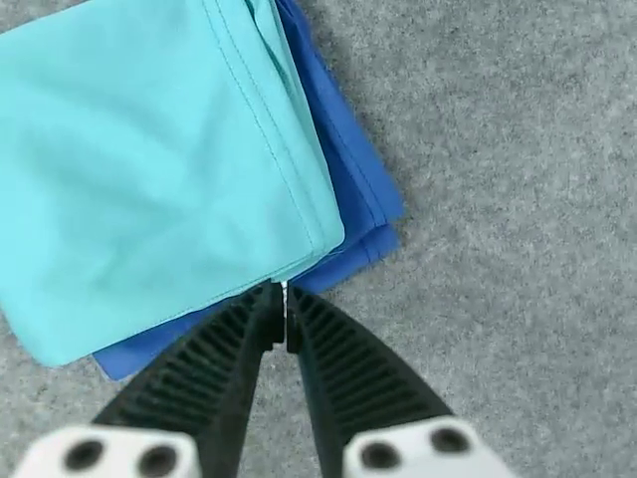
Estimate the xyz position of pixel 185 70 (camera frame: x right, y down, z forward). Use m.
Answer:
(-0.056, -0.071, 0.198)

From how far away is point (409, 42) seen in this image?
24.6 centimetres

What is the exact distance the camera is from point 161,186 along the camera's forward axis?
0.204 metres

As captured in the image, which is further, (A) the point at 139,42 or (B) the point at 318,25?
(B) the point at 318,25

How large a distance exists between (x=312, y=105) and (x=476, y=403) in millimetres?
200

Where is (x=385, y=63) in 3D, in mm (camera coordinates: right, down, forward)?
(40, -92, 246)

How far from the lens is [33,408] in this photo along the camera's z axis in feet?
0.807

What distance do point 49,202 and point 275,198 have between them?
0.099 metres

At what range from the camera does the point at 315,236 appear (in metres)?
0.204

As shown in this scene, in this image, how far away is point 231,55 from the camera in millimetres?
196

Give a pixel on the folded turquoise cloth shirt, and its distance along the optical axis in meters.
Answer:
(150, 169), 0.203 meters

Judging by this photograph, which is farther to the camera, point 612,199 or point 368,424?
point 612,199

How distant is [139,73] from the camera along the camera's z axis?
0.651 ft

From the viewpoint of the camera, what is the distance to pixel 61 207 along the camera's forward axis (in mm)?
200

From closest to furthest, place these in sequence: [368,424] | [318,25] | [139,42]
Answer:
[368,424] < [139,42] < [318,25]

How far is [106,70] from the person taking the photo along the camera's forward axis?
19.8 cm

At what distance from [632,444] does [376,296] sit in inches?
7.85

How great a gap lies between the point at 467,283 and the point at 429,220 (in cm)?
4.4
